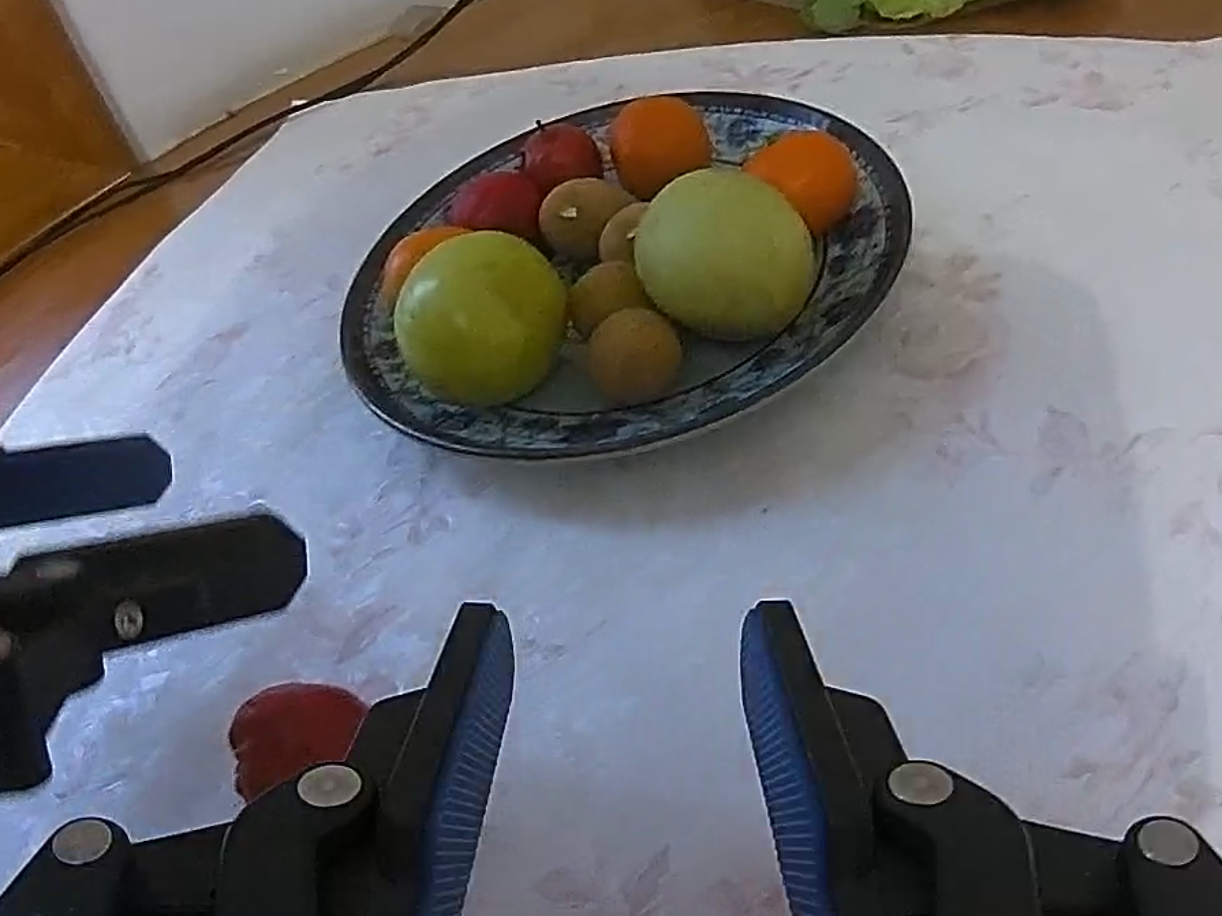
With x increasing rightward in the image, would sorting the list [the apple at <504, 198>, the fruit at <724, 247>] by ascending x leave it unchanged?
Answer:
Yes.
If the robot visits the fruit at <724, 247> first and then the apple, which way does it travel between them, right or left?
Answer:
Left.
